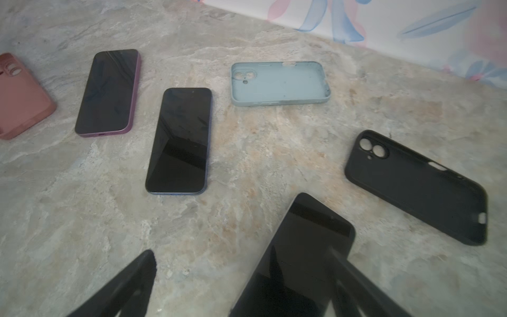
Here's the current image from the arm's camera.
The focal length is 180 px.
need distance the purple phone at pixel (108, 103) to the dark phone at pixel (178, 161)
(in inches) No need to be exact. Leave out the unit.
5
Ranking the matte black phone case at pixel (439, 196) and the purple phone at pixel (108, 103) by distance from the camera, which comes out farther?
purple phone
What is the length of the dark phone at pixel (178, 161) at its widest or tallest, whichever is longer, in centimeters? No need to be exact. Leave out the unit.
14
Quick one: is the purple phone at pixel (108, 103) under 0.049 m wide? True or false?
false
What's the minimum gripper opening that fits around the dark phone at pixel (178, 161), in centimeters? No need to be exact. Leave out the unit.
7
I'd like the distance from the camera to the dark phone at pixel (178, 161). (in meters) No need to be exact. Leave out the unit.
0.22
